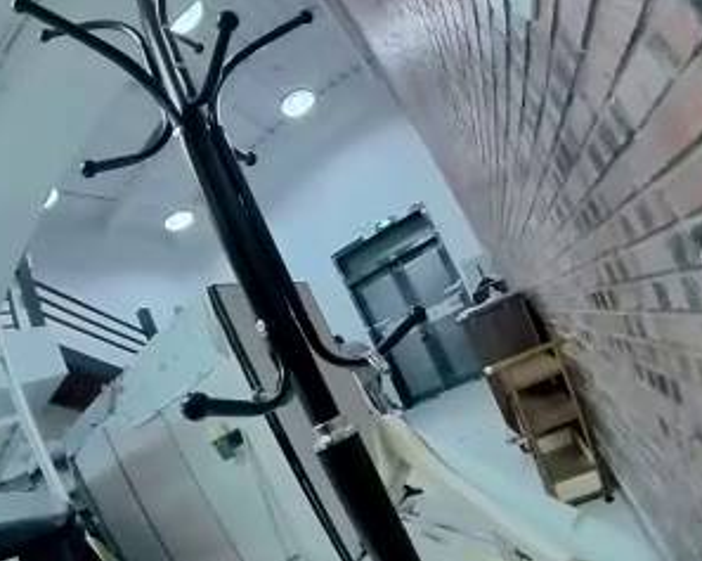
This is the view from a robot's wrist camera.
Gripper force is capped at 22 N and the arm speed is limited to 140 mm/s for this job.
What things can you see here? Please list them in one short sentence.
I can see a black coat stand, a brick wall, double doors, a small wooden shelf or cart, grey panels and round ceiling lights.
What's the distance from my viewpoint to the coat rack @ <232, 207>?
Its depth is about 15.0 inches.
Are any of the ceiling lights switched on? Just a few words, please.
Yes, they're on.
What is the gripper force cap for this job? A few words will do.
22 N
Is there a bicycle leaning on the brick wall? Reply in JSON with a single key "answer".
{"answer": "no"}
